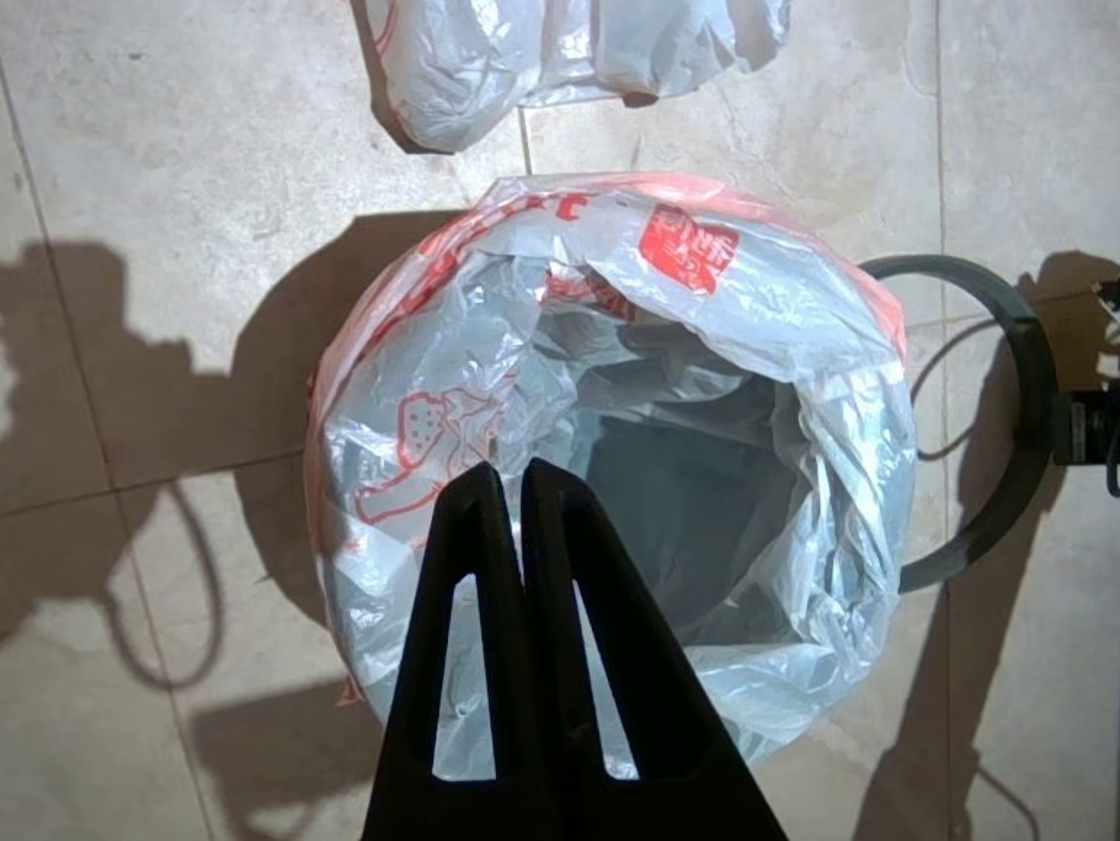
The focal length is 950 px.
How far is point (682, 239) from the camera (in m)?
0.34
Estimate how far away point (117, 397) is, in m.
0.62
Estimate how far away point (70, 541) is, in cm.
63.8
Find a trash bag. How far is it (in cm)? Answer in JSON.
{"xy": [624, 332], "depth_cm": 43.3}
